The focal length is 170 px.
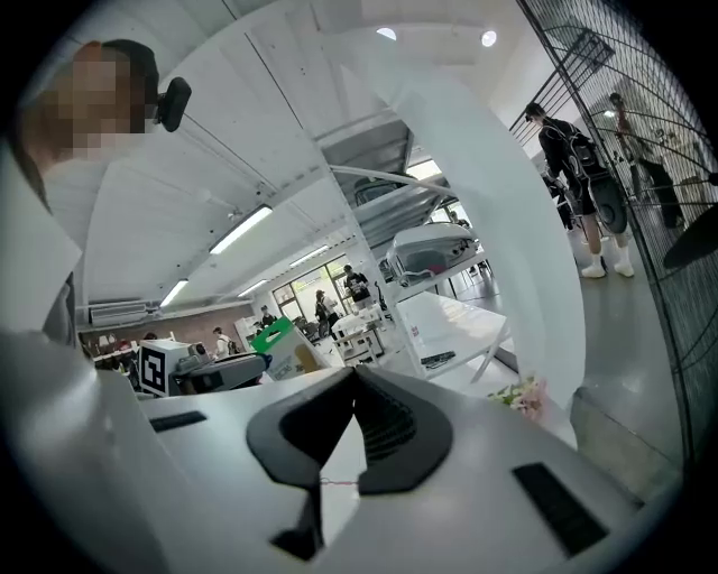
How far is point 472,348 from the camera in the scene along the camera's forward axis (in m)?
0.737

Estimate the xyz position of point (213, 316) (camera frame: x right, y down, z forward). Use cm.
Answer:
(-405.2, 92.4, 383.5)

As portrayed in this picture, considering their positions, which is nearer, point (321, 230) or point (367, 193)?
point (367, 193)

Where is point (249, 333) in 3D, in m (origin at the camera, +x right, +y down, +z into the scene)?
(-2.945, 1.345, 4.009)

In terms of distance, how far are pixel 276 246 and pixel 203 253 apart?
167.4cm

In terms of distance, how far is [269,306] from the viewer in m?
4.311

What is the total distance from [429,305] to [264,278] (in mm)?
4152

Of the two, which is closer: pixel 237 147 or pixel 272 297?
pixel 237 147

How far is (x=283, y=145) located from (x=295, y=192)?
29.05 inches

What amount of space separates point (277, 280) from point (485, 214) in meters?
4.577

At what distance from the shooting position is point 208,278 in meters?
3.386

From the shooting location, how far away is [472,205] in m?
0.539

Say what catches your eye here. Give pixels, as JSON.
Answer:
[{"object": "package", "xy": [272, 335]}]

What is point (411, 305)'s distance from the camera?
2139mm

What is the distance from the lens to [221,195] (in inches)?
67.94

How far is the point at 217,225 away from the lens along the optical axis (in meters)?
2.159

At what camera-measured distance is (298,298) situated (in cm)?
416.3

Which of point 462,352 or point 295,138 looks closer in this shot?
point 462,352
